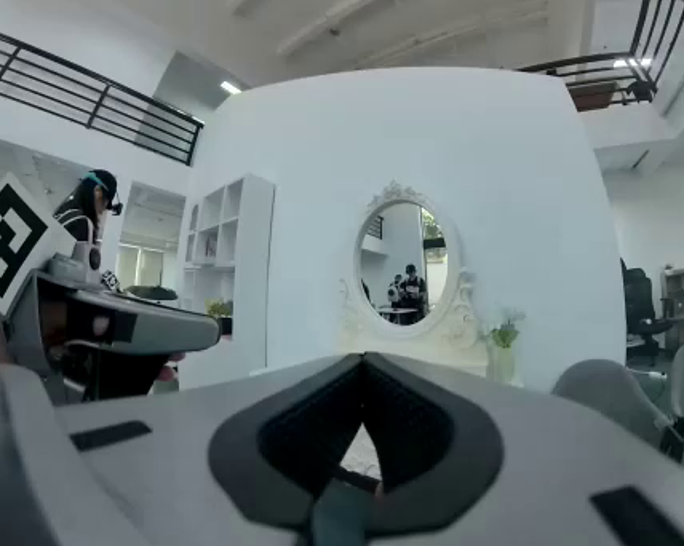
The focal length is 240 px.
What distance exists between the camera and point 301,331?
1.42 meters

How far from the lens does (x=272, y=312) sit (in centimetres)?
159.8

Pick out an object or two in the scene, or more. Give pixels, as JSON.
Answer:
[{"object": "mirror", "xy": [400, 261]}]

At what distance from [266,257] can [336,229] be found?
2.056ft

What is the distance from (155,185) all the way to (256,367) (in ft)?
9.34

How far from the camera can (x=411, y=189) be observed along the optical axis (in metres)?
1.02

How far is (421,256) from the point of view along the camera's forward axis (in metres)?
1.04

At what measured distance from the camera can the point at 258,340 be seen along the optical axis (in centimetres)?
159.3

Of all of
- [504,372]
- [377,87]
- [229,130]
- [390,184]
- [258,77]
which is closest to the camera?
[504,372]

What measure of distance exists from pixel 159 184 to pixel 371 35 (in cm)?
479.2

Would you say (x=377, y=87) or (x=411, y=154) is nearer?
(x=411, y=154)

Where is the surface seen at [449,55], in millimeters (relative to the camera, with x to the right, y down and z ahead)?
(2071, -4186, 3250)

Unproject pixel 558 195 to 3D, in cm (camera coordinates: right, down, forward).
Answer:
(84.8, -27.4, 70.3)

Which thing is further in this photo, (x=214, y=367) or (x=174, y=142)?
(x=174, y=142)

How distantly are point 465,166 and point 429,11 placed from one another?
196.41 inches

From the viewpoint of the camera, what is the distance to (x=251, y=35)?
3.44 meters

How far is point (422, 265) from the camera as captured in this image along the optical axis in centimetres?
102.9

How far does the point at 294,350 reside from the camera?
1.45m
